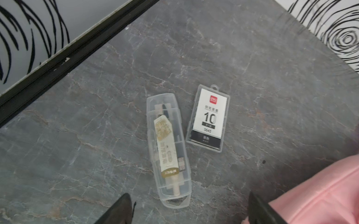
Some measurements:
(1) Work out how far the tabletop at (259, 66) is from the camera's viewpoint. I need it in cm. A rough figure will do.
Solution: 30 cm.
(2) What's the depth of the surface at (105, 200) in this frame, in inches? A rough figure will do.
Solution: 7 in.
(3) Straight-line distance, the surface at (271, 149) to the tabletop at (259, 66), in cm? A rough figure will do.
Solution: 15 cm.
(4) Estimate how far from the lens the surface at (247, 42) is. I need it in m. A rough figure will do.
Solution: 0.31 m.
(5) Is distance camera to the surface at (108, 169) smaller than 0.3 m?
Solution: Yes.
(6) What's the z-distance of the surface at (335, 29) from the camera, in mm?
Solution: 370 mm.
